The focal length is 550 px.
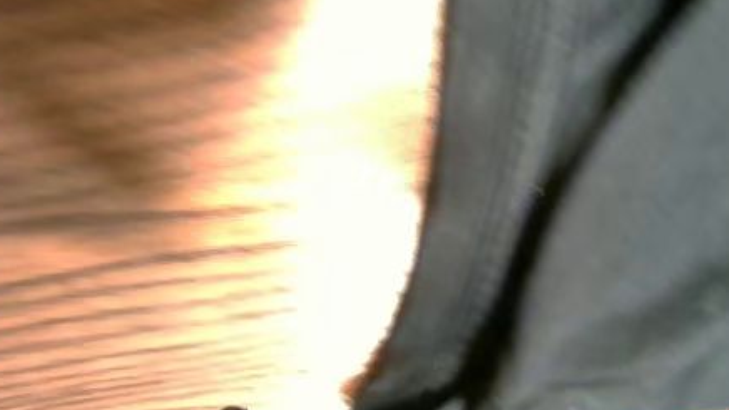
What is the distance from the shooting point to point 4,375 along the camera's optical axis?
0.119 meters

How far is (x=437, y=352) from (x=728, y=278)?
3.48 inches

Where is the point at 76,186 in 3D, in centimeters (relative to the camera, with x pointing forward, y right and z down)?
(10.3, -5.2, -0.3)

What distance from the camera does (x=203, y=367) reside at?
0.127 m

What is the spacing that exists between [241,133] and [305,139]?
0.012m

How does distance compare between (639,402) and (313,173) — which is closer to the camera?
(313,173)

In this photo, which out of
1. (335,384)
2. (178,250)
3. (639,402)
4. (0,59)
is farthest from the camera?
(639,402)

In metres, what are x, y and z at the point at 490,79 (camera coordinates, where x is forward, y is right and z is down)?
(0.110, 0.026, -0.025)

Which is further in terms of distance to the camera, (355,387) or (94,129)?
(355,387)

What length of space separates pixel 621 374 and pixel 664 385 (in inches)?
0.85

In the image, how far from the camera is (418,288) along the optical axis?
0.416 feet

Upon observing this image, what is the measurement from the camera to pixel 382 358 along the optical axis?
135mm

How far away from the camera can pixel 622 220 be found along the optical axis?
136 millimetres

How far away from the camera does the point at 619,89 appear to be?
0.398ft

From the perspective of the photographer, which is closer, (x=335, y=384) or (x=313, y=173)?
(x=313, y=173)

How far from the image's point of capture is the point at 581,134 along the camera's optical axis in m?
0.124

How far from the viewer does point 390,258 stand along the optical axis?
0.122 meters

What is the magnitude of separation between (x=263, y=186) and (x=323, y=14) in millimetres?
34

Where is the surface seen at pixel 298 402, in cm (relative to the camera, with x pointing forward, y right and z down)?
(13.7, -1.7, 5.1)

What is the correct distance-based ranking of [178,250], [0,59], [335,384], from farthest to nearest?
[335,384], [178,250], [0,59]

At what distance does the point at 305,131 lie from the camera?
0.105 metres

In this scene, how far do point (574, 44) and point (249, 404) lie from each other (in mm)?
113

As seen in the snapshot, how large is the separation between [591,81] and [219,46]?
0.257ft
